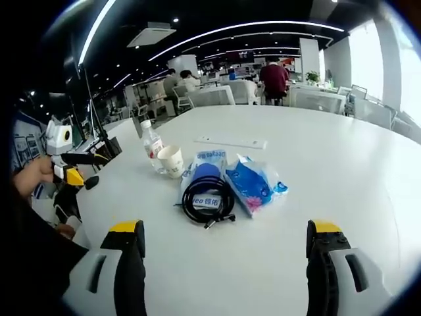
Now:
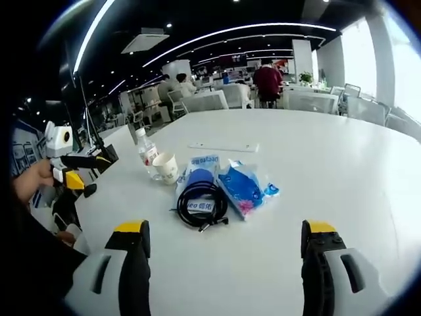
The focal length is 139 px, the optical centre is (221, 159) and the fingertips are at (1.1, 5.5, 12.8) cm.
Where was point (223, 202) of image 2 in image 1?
[230, 198]
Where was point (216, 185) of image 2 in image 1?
[223, 181]
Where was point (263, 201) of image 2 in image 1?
[271, 198]
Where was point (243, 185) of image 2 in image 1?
[252, 182]
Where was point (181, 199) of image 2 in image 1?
[186, 194]
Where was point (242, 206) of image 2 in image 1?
[250, 203]
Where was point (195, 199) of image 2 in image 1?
[201, 194]
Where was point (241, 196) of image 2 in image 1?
[249, 193]
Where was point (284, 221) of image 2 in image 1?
[291, 220]
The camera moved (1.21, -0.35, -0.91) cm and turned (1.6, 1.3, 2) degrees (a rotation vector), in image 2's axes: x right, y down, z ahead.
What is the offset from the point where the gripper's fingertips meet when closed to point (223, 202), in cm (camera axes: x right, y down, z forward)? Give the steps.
Same point in image 1: (230, 198)
Lens distortion: small
With the camera's turn undone = (230, 198) rotated by (-1.6, -1.3, -2) degrees = (228, 202)
Parallax in x = 228 - 223 = 5 px, too small to triangulate
Estimated depth: about 31.9 cm
Right of the camera: about 0.4 cm
Down from the camera: about 10.1 cm
Offset = (right, down, depth) - fingertips = (0.4, 10.1, 31.9) - (1.1, 5.5, 12.8) = (-0.7, 4.6, 19.1) cm
If I closed now, would that point be between the fingertips? no
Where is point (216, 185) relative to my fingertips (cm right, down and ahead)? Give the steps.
Same point in image 1: (223, 181)
Lens distortion: small
With the camera's turn undone = (223, 181) rotated by (-1.6, -1.3, -2) degrees = (221, 185)
Parallax in x = 221 - 216 = 5 px, too small to triangulate
Estimated depth: about 35.9 cm
Right of the camera: about -1.3 cm
Down from the camera: about 6.9 cm
Offset = (right, down, depth) - fingertips = (-1.3, 6.9, 35.9) - (1.1, 5.5, 12.8) = (-2.4, 1.4, 23.1) cm
If I closed now, would that point be between the fingertips? no
